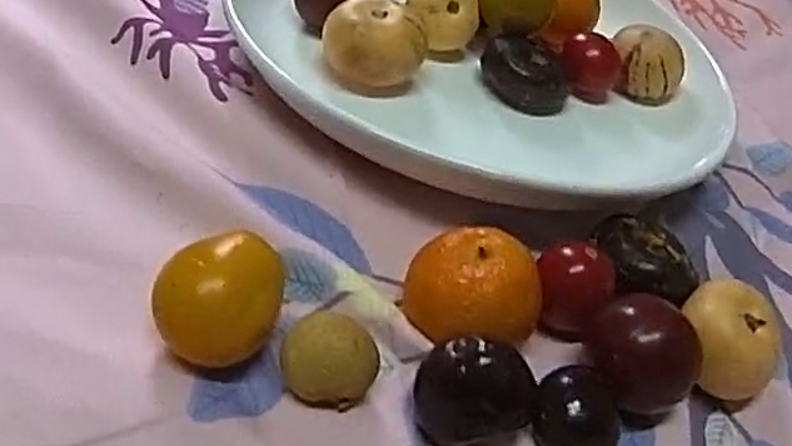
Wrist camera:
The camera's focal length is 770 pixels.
In this shot, the vertical image direction of the oval white plate at [637, 158] with respect to the yellow fruit at [219, 295] is up.
Judged by distance to the camera, the oval white plate at [637, 158] versus the yellow fruit at [219, 295] is farther.
For the oval white plate at [637, 158] to get to the yellow fruit at [219, 295], it must be dragged across the image to the left.
